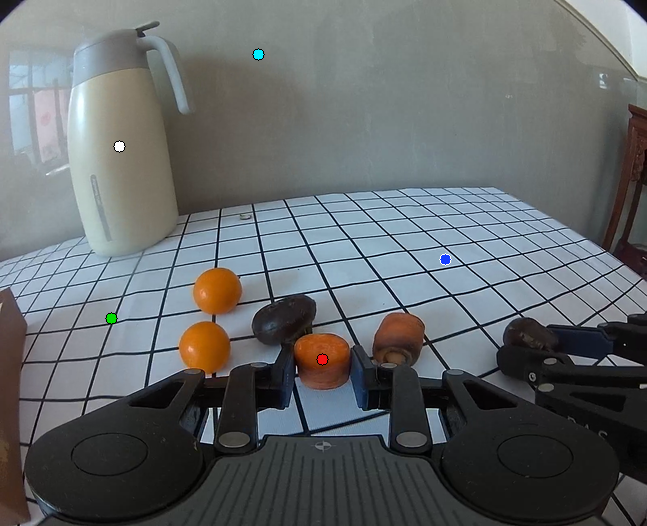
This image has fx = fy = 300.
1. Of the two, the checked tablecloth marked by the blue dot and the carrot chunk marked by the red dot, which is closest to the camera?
carrot chunk
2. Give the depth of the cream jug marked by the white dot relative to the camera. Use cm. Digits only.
24.8
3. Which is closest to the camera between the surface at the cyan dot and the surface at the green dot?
surface at the green dot
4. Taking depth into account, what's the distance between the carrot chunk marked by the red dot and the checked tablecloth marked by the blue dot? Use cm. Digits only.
20.8
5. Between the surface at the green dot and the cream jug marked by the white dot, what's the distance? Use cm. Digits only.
18.4
